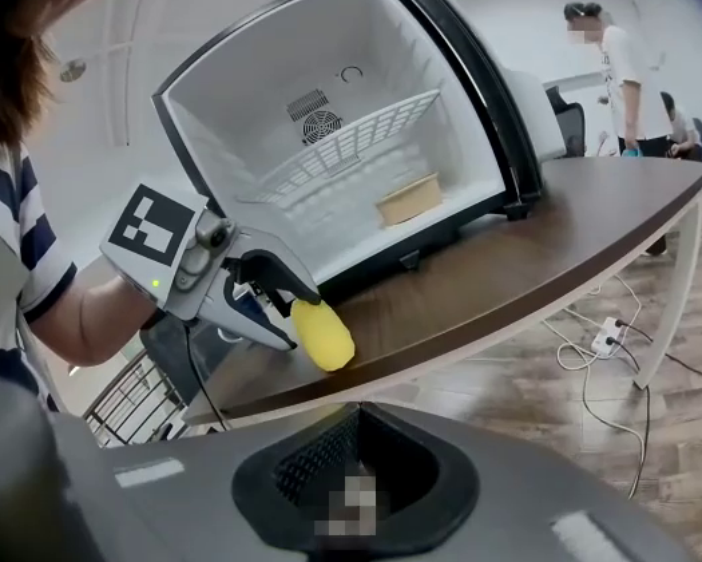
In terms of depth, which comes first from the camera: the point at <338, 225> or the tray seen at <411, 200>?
the tray seen at <411, 200>

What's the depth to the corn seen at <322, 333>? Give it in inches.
~7.2in

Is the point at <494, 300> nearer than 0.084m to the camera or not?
no

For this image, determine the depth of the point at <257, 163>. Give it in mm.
~422mm

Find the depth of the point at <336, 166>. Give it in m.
~0.433m

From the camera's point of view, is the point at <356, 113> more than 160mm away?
yes

